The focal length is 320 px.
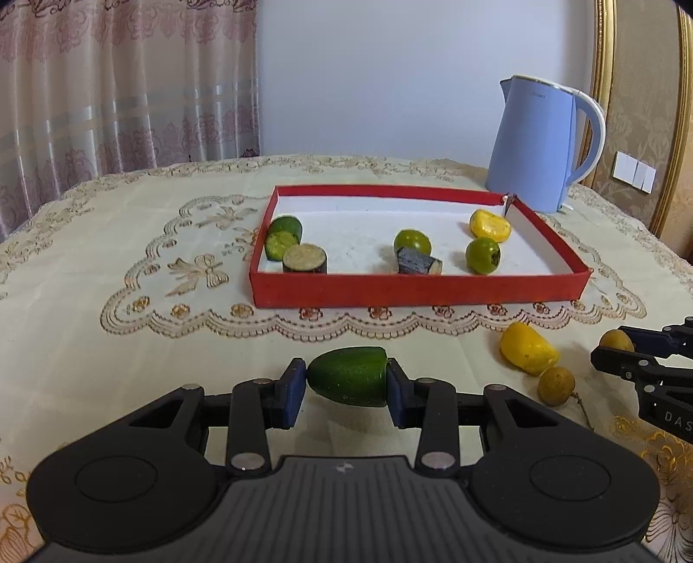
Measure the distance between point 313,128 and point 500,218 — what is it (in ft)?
3.475

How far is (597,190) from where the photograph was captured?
770 millimetres

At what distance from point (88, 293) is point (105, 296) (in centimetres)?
2.7

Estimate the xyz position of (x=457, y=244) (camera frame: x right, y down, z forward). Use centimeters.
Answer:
(12.4, -4.7, 33.8)

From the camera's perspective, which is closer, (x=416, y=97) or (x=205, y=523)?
(x=205, y=523)

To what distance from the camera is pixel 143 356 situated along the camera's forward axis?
0.635ft

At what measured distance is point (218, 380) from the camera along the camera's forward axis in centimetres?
18.6

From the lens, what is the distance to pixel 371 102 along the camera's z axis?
1.089 metres

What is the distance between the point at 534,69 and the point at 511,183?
0.702 meters

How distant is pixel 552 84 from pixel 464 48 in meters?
0.730

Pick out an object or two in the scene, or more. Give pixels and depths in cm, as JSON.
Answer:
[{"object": "dark eggplant chunk", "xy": [417, 261], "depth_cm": 24.4}, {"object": "pale blue kettle", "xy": [536, 143], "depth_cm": 42.3}, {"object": "dark round slice", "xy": [305, 259], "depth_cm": 23.8}, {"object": "bench", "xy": [130, 347], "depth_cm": 19.8}, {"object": "red tray", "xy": [415, 289], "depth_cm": 24.0}, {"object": "yellow chunk", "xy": [490, 225], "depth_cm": 34.0}]

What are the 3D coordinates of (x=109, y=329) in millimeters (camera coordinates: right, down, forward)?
(-188, 34, 210)

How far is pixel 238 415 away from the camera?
77mm

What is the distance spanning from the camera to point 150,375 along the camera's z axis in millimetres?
182

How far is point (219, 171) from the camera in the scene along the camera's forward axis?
53.0 cm

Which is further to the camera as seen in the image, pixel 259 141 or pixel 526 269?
pixel 259 141

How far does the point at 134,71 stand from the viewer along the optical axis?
2.086 feet

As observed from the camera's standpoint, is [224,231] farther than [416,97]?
No
